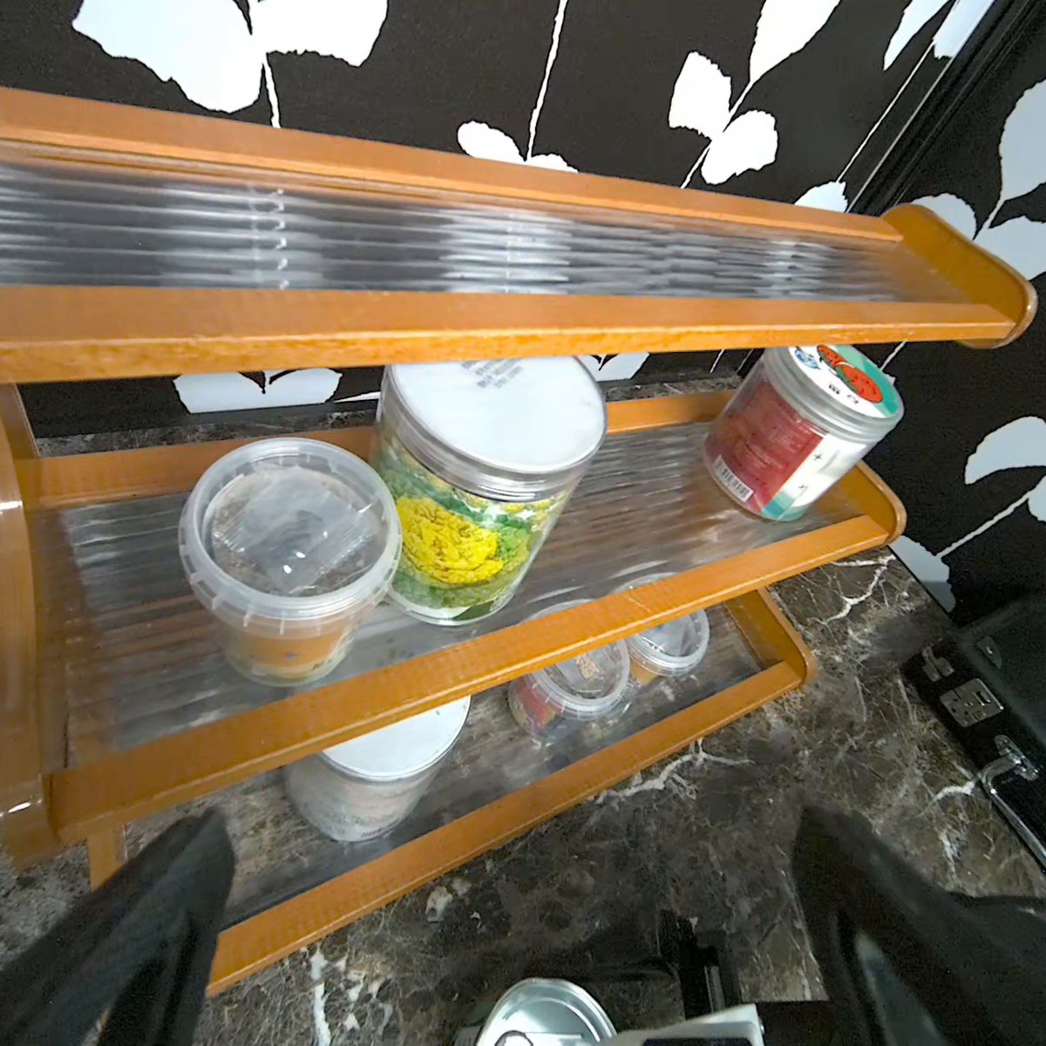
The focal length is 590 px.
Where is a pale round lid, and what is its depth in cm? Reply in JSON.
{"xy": [398, 750], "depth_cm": 25.9}
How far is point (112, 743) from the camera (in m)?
0.194
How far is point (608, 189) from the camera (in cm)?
25.5
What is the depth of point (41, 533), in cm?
21.9
